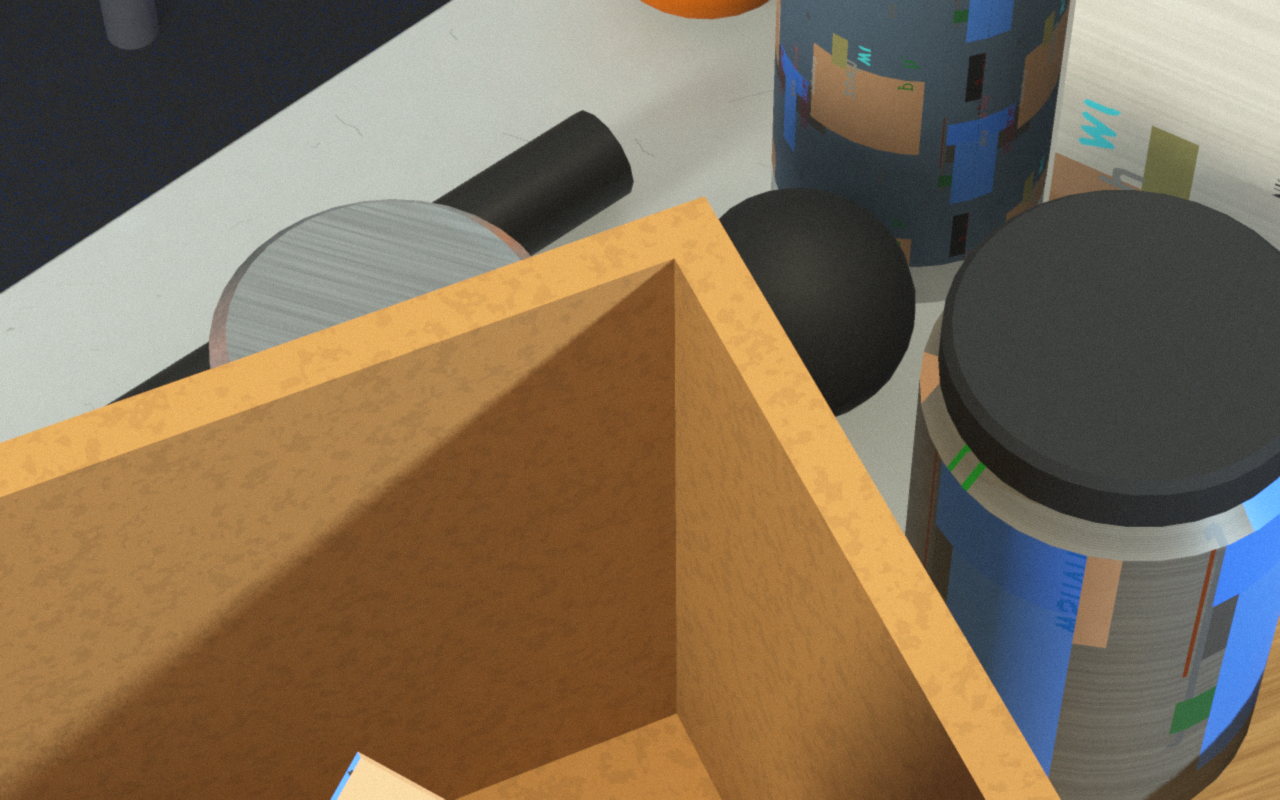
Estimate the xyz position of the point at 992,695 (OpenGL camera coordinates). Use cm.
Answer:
(6.0, -5.1, -57.3)

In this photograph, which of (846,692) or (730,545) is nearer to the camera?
(846,692)

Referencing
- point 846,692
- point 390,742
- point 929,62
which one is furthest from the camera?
point 929,62

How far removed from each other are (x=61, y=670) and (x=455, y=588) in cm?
8.4

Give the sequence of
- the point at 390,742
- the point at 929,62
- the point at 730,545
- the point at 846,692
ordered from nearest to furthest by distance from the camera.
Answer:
the point at 846,692, the point at 730,545, the point at 390,742, the point at 929,62

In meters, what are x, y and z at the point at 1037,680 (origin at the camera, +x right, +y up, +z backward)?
(0.083, -0.059, -0.698)

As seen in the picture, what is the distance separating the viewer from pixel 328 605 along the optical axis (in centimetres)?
67.0

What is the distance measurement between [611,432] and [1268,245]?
0.454 feet

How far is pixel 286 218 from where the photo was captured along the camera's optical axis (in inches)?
33.83

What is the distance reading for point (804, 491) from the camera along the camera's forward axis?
0.60 meters

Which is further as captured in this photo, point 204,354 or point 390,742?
point 204,354

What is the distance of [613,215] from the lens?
85.9cm

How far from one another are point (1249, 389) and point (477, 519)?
155mm

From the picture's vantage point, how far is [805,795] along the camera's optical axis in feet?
2.22

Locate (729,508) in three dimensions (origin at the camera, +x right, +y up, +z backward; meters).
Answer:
(0.018, -0.021, -0.655)

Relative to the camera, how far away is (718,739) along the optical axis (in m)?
0.73

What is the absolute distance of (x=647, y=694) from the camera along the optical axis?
0.75 metres

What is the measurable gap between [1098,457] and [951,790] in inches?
3.74

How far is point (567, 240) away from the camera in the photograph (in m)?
0.85

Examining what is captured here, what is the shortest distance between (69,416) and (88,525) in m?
0.21

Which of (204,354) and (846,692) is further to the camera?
(204,354)

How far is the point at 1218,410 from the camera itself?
65.2cm

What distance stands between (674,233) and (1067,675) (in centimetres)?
13.4
